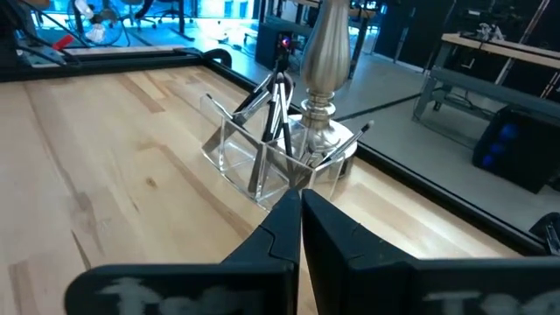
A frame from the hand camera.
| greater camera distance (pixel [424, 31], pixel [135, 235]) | Pixel [424, 31] |
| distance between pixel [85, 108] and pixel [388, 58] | 5.2m |
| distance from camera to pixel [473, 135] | 2.7m |
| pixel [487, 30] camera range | 2.4m |
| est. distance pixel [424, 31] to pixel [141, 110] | 4.9m |
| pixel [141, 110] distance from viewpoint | 0.5m |
